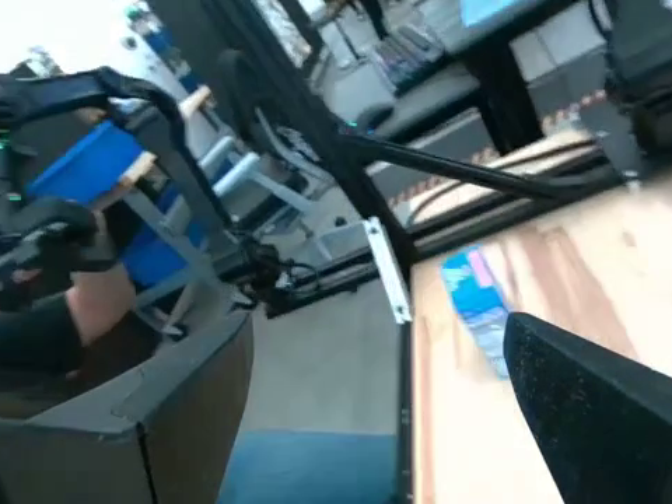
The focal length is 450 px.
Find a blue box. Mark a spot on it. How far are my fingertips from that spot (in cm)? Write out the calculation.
Where the fingertips would meet: pixel (384, 332), depth: about 10.9 cm
Blue box: pixel (482, 300), depth: about 41.7 cm
Ahead = object depth - fingertip depth = 41.7 - 10.9 = 30.8 cm
Right of the fingertips: about 12.0 cm
Down from the fingertips: about 2.3 cm
Straight-line distance = sqrt(ahead^2 + right^2 + down^2) = sqrt(30.8^2 + 12.0^2 + 2.3^2) = 33.1 cm
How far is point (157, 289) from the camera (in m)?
2.871
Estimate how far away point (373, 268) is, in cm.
73.8
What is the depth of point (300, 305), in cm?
80.9
